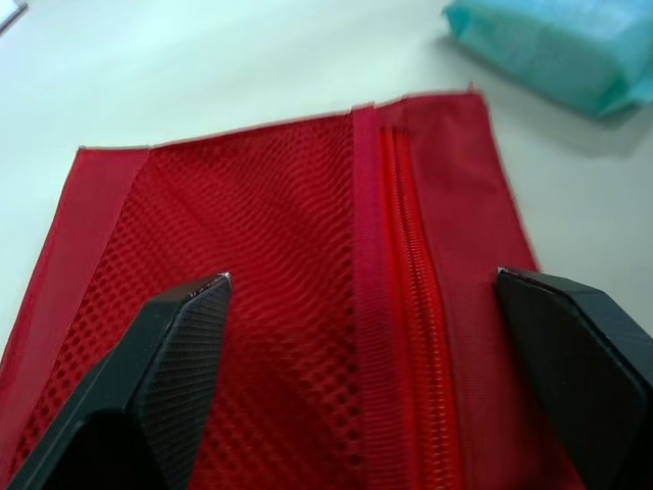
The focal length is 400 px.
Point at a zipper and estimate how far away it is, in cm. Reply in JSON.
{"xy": [427, 395], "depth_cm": 8.5}
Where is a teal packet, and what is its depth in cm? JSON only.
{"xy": [582, 51], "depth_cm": 11.8}
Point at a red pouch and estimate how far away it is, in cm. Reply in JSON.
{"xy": [361, 227], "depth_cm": 11.0}
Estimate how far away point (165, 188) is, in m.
0.149
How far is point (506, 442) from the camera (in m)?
0.080
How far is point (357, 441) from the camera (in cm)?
8.3
